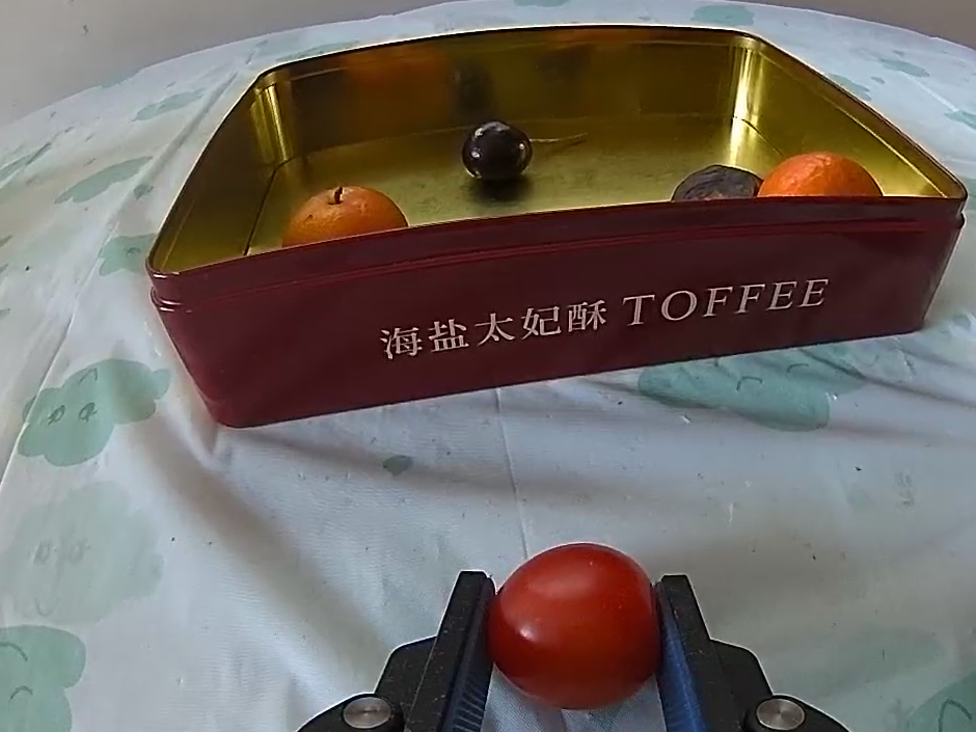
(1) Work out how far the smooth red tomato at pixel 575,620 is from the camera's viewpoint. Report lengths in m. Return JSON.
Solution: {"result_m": 0.101}
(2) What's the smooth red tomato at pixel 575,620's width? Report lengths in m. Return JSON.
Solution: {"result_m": 0.029}
